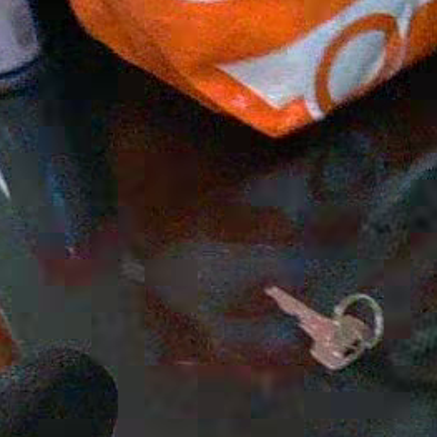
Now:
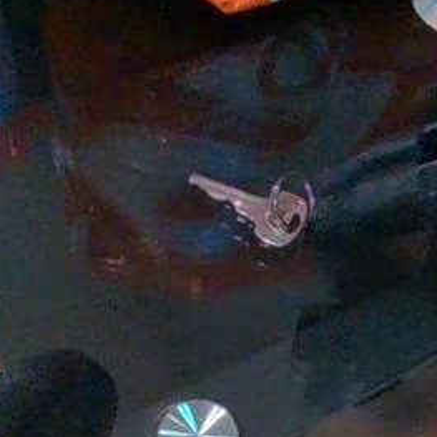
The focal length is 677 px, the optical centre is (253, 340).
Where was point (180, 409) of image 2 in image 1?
out of view
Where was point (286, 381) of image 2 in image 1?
out of view
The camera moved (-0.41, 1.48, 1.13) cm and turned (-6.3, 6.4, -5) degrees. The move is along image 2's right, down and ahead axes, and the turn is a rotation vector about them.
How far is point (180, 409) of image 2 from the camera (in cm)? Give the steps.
Same point in image 1: out of view, so can't triangulate
Estimated depth ≈ 25.3 cm
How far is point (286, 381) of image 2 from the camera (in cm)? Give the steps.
Same point in image 1: out of view, so can't triangulate
Estimated depth ≈ 26.1 cm
